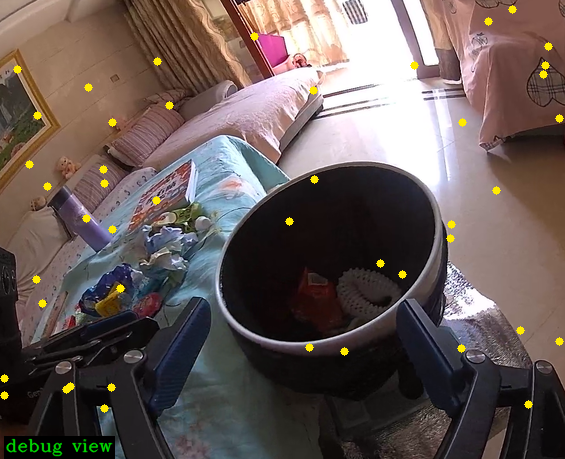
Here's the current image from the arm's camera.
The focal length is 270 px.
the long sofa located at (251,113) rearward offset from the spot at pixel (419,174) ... 40 centimetres
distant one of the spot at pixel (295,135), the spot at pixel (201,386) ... The spot at pixel (295,135)
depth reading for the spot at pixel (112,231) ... 66 centimetres
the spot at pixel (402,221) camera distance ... 26 centimetres
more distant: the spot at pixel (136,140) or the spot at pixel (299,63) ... The spot at pixel (299,63)
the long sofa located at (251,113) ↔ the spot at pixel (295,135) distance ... 50 centimetres
